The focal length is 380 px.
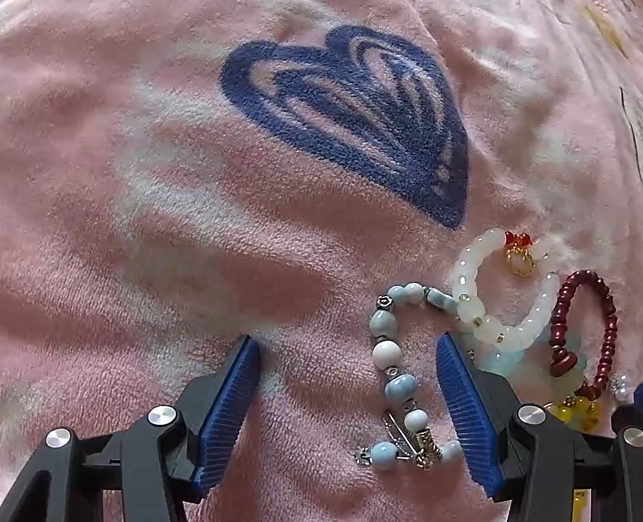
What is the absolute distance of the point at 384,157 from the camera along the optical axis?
155 mm

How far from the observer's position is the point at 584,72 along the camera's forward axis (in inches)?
9.30

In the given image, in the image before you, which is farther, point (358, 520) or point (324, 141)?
point (324, 141)

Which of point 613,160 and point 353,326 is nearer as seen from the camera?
point 353,326

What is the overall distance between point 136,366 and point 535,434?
112 mm

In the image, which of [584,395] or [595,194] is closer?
[584,395]

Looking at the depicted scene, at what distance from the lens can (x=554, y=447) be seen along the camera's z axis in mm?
60

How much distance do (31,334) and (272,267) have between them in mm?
91

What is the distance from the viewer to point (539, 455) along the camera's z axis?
5.9 centimetres

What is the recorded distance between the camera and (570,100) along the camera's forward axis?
0.686 feet

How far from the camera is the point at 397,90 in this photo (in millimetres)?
170

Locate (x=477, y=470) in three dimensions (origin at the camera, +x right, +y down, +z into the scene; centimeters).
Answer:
(3.6, 5.0, 7.3)

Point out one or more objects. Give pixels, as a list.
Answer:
- white bracelet [502, 292]

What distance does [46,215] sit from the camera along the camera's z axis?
11.1 centimetres

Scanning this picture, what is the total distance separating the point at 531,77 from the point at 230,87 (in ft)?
0.659

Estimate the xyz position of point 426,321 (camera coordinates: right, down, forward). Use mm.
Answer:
(40, 23, 138)

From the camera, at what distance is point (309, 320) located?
125 mm

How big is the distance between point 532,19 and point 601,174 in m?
0.188
